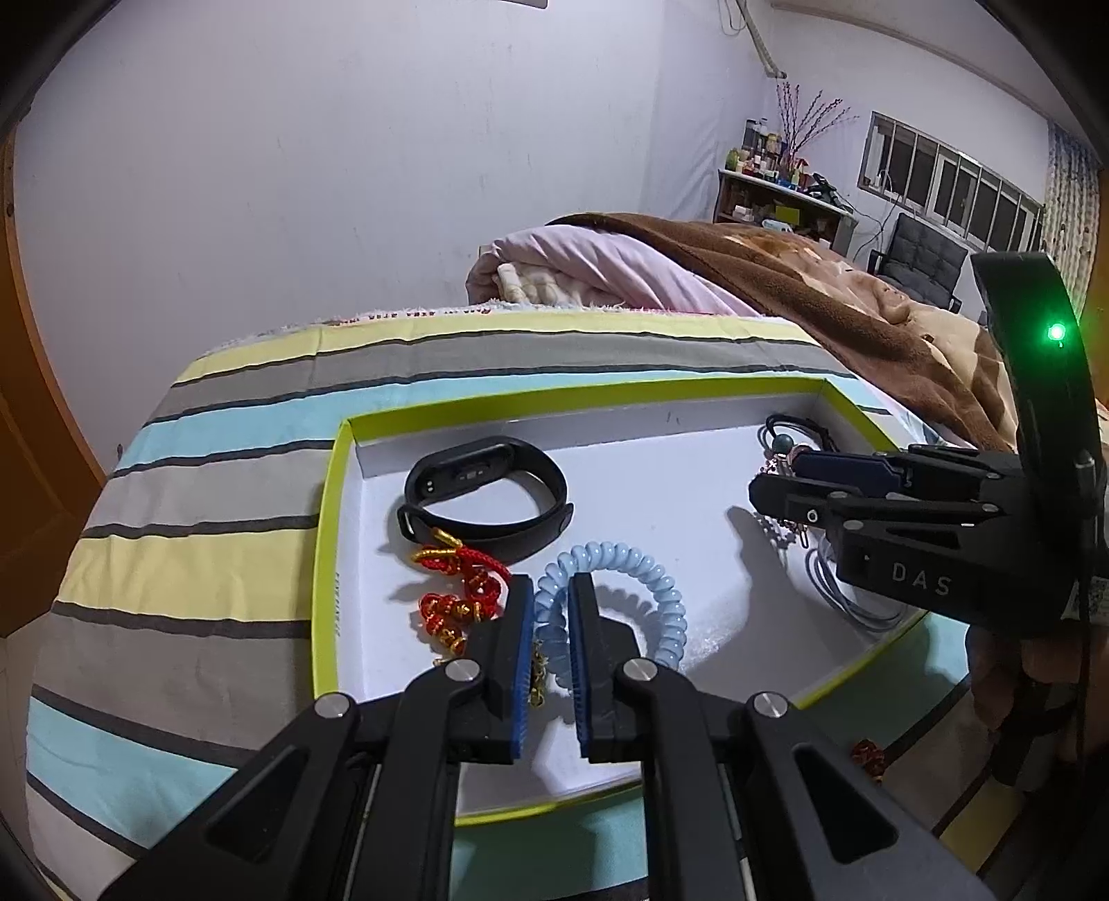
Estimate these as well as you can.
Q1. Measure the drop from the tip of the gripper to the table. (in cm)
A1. 1.8 cm

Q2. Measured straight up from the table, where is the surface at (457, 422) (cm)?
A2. 2.1 cm

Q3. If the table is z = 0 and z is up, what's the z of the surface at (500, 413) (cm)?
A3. 2.3 cm

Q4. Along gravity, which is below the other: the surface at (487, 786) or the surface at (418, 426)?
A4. the surface at (487, 786)

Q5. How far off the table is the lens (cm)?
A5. 13.4 cm

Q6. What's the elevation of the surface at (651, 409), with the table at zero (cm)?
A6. 1.6 cm

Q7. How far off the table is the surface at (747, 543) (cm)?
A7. 0.0 cm

